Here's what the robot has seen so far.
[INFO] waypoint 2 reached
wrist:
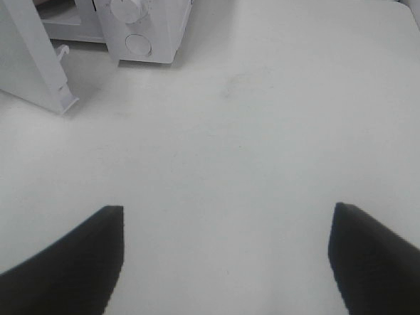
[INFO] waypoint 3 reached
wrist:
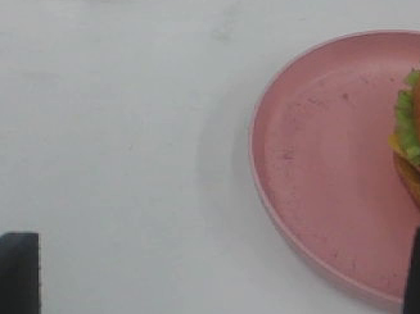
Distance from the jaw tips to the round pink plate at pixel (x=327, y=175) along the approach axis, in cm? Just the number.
26
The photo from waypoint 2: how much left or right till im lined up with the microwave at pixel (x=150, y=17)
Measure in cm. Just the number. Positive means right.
-9
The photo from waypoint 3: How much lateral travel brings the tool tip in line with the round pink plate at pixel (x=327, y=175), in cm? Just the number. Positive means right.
+7
